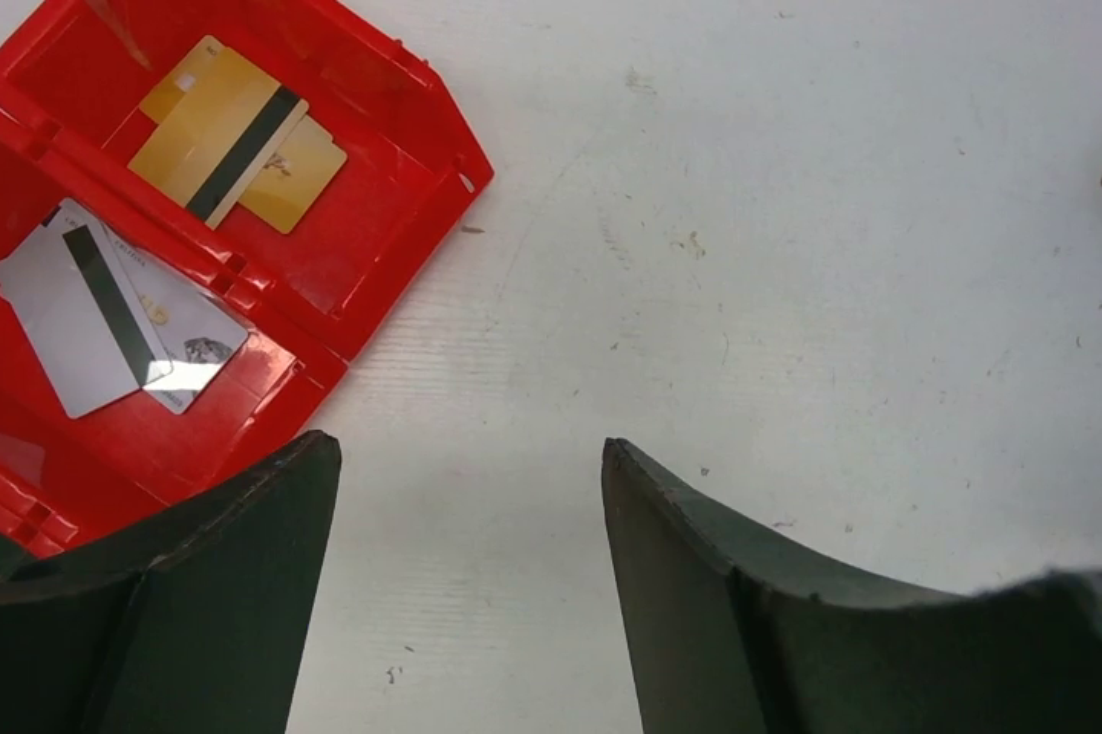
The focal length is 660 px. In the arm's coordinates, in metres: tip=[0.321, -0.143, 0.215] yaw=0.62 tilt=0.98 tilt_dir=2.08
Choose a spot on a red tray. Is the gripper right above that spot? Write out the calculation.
Red tray: pixel (57, 477)
Going straight down, the gripper lands at: (424, 438)
Error right in the picture ≈ -0.158 m
Error up in the picture ≈ -0.017 m
Picture right, in the arm's axes = (cos(yaw), sin(yaw)) = (cos(0.62), sin(0.62)) = (0.814, 0.581)
Picture up, in the arm's axes = (-sin(yaw), cos(yaw)) = (-0.581, 0.814)
Move = error right × picture right + error up × picture up = -0.158 × (0.814, 0.581) + (-0.017) × (-0.581, 0.814) = (-0.119, -0.106) m
Goal = tip + move = (0.321, -0.143) + (-0.119, -0.106) = (0.202, -0.249) m
Length of the move = √((-0.119)² + (-0.106)²) = 0.159 m
Lined up (within 0.02 m)? 0.159 ≥ 0.02, so no
